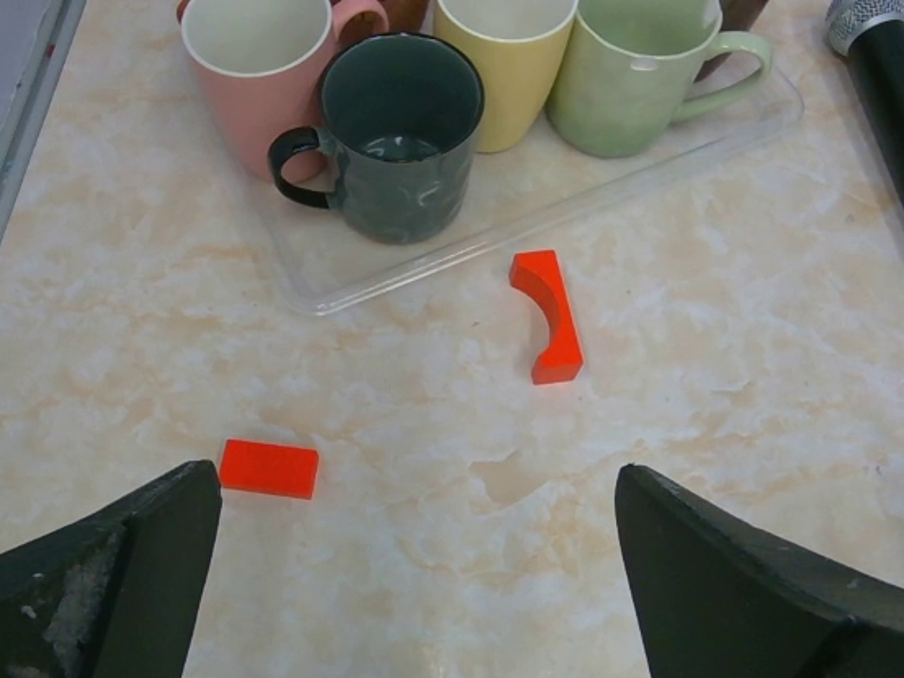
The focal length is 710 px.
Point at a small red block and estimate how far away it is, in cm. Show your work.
Pixel: (272, 469)
Endpoints: (222, 462), (316, 475)
Size in pixels = sqrt((316 - 222)**2 + (475 - 462)**2) = 95 px
Actual size ~ 5.1 cm
Distance from the camera = focal length * actual size / size in pixels = 710 * 5.1 / 95 = 38.1 cm
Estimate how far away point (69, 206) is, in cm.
45.7
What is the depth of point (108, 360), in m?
0.416
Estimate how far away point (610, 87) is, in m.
0.418
